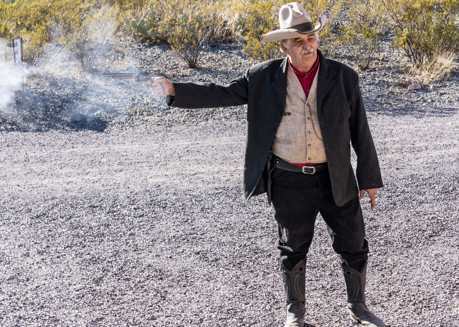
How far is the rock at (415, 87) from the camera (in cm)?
924.2
